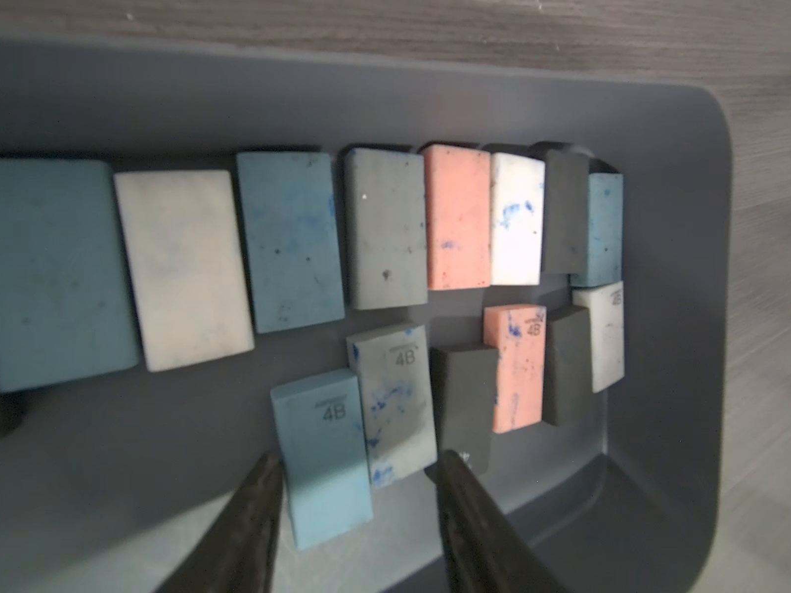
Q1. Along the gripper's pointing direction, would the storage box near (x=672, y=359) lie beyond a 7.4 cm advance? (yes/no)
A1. No

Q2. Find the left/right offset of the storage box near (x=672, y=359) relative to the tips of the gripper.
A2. About 5.5 in right.

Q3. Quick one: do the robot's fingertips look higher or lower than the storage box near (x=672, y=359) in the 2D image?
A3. The robot's fingertips are lower in the 2D image.

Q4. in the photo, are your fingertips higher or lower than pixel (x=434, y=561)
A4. The fingertips are higher in the photo.

